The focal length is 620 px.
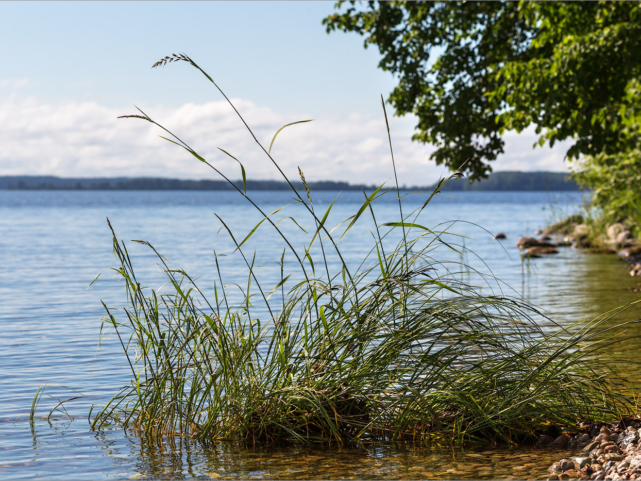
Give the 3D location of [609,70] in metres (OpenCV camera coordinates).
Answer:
(5.73, -3.38, 12.32)

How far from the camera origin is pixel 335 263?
16.9m

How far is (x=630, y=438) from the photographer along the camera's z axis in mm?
3796

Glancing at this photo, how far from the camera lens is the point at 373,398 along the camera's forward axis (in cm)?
426

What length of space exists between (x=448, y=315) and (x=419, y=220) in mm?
33374

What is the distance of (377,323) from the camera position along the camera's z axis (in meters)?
4.26

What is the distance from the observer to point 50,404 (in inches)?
225

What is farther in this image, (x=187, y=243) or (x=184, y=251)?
(x=187, y=243)

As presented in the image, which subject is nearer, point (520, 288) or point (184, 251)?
point (520, 288)

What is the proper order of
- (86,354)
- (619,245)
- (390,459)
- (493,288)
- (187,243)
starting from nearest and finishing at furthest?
(390,459), (86,354), (493,288), (619,245), (187,243)

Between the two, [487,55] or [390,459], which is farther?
[487,55]

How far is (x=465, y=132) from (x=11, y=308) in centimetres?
1148

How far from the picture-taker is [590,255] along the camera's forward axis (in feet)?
62.8

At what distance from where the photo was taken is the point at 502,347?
4.20m

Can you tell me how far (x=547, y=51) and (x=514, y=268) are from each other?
5.45m

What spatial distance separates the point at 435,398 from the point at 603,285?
9733mm

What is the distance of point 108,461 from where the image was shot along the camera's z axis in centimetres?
415

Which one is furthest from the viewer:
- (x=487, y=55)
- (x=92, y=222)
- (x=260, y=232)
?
(x=92, y=222)

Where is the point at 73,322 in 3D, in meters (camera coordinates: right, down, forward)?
(-3.79, 1.26, 9.55)

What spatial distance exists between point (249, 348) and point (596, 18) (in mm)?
11734

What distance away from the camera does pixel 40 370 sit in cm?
683

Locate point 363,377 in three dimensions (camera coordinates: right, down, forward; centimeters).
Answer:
(28, 90, 410)

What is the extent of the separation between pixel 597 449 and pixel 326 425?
5.65 feet
